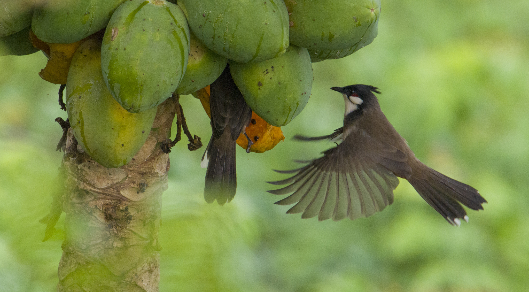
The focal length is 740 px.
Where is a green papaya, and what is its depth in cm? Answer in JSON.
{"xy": [101, 111], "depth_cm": 75.6}
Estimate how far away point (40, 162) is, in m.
0.751
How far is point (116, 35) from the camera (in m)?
0.721
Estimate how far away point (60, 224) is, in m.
0.791
